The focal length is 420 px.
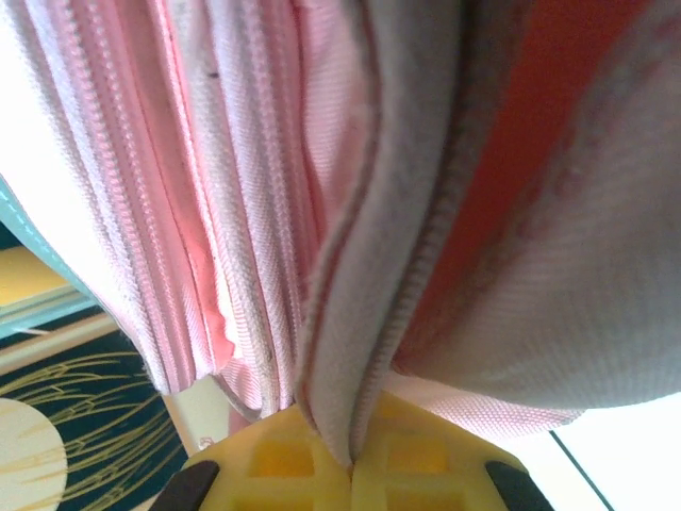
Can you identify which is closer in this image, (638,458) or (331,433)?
(331,433)

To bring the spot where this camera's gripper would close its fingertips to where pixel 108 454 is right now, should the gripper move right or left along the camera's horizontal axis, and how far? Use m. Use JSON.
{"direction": "left", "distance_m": 0.394}

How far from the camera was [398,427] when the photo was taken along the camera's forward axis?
7.3 centimetres

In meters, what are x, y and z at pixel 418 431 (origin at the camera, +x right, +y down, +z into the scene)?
(0.013, 0.029, 0.071)

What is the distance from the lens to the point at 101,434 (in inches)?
28.13

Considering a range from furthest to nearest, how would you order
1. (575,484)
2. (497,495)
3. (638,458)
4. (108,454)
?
(108,454)
(575,484)
(638,458)
(497,495)

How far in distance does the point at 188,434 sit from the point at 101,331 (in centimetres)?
26.3

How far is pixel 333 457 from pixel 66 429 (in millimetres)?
831

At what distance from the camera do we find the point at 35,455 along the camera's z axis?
67.6cm

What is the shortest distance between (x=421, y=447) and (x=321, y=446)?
0.017 m

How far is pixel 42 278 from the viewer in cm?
74.7

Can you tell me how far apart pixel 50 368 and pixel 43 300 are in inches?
5.03

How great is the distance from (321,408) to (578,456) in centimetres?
17.9

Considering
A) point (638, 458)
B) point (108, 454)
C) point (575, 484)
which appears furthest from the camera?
point (108, 454)

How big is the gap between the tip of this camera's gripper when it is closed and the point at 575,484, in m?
0.171

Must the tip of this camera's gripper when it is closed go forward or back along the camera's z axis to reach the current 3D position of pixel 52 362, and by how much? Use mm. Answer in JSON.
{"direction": "forward", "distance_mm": 659}

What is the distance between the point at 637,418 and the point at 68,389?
0.845 m

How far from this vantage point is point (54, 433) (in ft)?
2.291

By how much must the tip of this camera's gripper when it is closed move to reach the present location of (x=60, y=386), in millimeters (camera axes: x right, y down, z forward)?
(-497, 190, 642)

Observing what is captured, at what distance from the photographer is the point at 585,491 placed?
0.196 m

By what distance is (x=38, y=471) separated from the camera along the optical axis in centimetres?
66.7

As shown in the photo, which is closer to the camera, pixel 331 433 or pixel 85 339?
pixel 331 433

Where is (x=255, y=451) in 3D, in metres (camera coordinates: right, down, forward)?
(-0.014, 0.031, 0.068)

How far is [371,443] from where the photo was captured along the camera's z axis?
0.221ft

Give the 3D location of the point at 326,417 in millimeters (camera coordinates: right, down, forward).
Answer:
(-2, 27, 72)

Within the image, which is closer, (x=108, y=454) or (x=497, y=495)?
(x=497, y=495)

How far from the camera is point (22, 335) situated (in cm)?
76.1
